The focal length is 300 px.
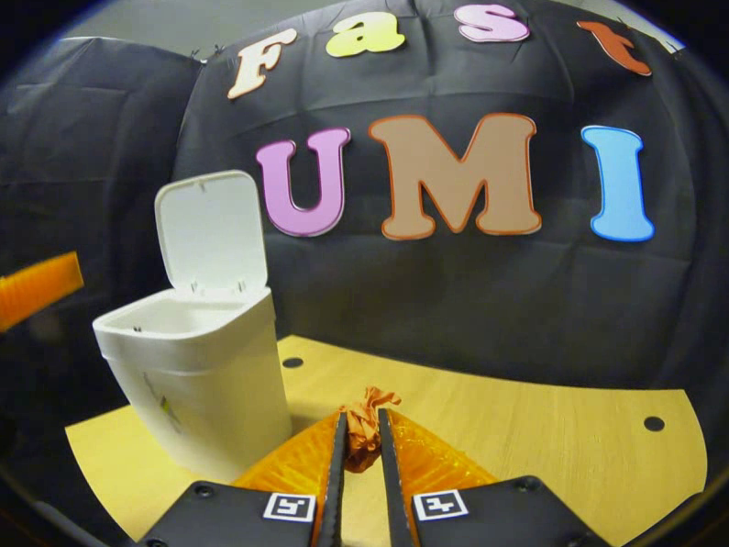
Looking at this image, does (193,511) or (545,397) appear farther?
(545,397)

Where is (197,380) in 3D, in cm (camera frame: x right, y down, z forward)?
(-16.8, 11.6, 25.0)

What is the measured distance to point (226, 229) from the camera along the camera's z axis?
428 millimetres

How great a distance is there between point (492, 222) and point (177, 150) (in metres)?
1.23

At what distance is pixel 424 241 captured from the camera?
67.9 centimetres

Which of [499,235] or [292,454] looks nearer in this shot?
[292,454]

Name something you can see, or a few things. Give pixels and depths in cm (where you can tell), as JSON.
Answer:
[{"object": "crumpled orange paper", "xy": [367, 408]}, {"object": "bin", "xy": [202, 383], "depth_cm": 25.3}, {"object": "light wooden table", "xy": [532, 437], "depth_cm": 37.6}]

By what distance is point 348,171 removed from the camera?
0.72 meters

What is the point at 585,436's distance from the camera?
0.34 metres

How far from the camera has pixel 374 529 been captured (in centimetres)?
23.8

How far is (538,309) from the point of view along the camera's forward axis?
23.22 inches

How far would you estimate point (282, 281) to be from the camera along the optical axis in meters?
0.88

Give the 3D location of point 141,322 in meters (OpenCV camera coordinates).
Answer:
(-0.328, 0.069, 0.349)

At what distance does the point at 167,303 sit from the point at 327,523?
1.544 ft

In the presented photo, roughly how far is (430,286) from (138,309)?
59.7 centimetres

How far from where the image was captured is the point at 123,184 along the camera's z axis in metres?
0.80

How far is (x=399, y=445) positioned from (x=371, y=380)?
1.823ft

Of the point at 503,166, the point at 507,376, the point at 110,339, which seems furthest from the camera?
the point at 507,376
